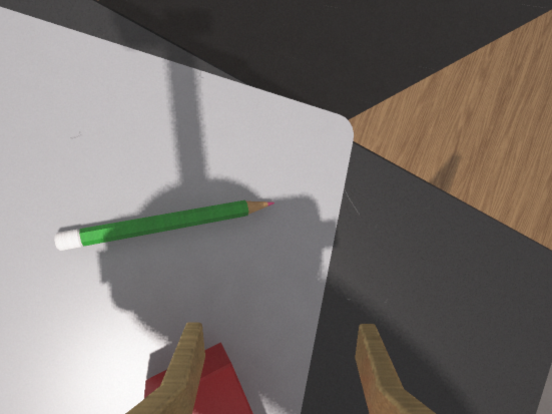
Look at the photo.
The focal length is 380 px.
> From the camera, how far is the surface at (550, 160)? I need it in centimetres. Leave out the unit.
142.2
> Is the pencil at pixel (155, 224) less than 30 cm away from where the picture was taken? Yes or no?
Yes.
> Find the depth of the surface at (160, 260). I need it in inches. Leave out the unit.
8.0
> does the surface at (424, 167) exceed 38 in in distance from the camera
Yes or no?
Yes.
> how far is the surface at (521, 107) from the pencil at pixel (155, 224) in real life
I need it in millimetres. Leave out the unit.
1563
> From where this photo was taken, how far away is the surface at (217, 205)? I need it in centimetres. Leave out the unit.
20.8
